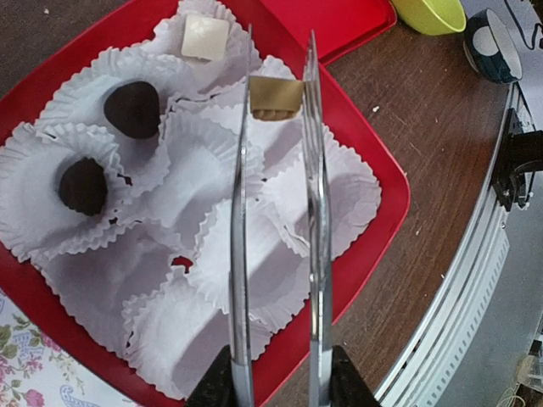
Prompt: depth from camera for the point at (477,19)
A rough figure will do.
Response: 26 cm

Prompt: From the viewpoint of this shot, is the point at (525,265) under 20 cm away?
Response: no

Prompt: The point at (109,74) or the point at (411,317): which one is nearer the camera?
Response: the point at (109,74)

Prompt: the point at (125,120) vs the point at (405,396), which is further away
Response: the point at (405,396)

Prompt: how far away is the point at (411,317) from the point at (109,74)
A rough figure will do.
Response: 30 cm

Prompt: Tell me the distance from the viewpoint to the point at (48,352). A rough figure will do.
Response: 12 cm

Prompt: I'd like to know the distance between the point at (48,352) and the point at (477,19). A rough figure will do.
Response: 55 cm

